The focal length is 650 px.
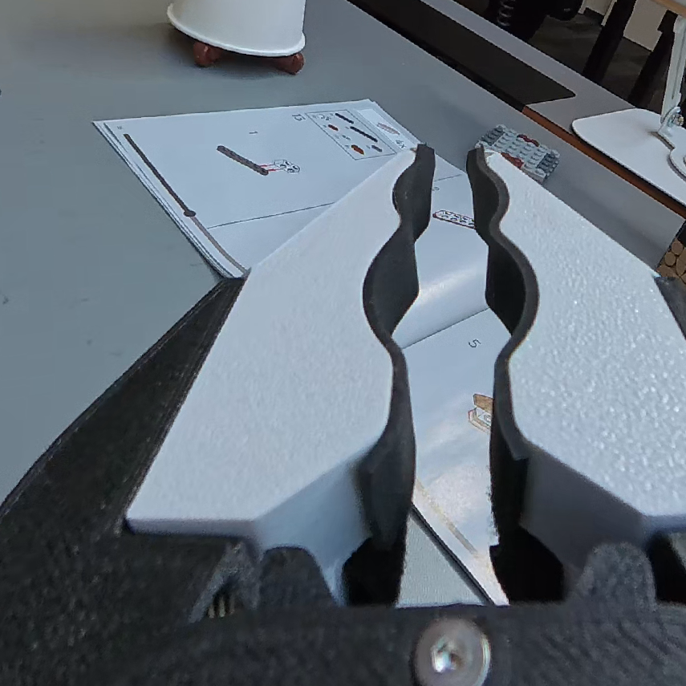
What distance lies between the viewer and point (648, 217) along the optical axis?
1.328ft

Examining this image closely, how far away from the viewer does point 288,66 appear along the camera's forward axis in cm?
42.3

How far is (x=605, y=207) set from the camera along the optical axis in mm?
402

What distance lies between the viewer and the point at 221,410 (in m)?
0.082

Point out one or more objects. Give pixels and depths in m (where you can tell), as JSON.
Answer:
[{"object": "open booklet", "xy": [259, 172], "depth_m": 0.336}, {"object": "small grey assembly", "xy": [521, 151]}]

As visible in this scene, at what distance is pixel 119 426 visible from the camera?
8.3 cm

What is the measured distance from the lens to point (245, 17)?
0.384 metres

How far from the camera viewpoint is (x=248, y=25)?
1.273 feet
